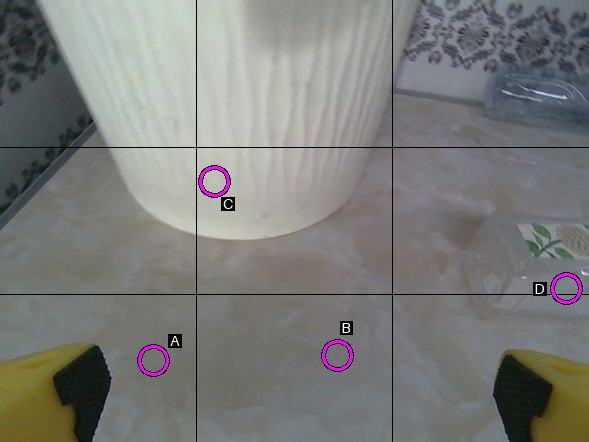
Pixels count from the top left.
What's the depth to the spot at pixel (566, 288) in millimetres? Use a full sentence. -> Along the camera's viewing axis, the spot at pixel (566, 288) is 233 mm out.
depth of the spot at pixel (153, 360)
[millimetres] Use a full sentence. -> The camera depth at the spot at pixel (153, 360) is 235 mm.
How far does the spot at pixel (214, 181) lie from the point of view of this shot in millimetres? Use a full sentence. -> Along the camera's viewing axis, the spot at pixel (214, 181) is 245 mm out.
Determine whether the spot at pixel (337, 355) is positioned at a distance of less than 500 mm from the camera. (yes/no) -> yes
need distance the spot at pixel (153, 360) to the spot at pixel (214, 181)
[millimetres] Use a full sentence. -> The spot at pixel (153, 360) and the spot at pixel (214, 181) are 114 mm apart.
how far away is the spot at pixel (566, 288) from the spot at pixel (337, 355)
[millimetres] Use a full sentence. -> The actual distance between the spot at pixel (337, 355) and the spot at pixel (566, 288) is close to 143 mm.
